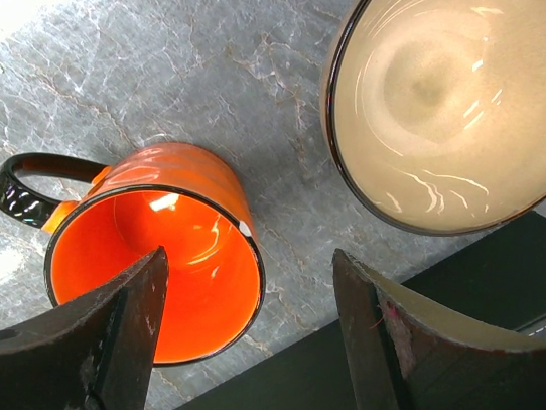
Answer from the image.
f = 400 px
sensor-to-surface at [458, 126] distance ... 22.5 cm
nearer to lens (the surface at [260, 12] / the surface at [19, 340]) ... the surface at [19, 340]
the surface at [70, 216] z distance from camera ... 14.2 cm
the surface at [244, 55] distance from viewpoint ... 21.0 cm
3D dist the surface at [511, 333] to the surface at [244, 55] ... 18.1 cm
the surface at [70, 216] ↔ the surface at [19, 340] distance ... 8.4 cm
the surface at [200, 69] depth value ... 21.0 cm
